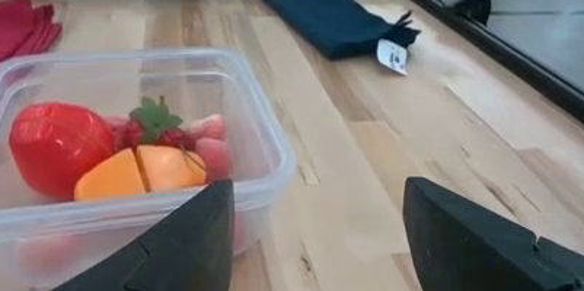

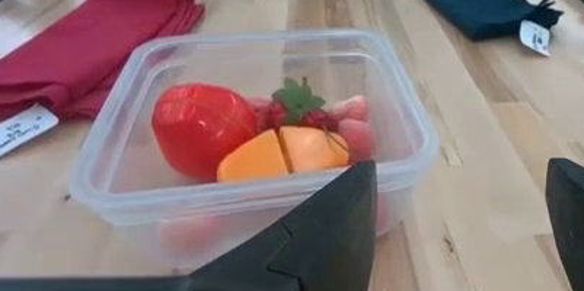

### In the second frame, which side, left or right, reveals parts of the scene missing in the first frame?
left

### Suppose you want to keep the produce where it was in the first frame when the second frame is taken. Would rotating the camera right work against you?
no

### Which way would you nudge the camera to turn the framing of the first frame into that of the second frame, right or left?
left

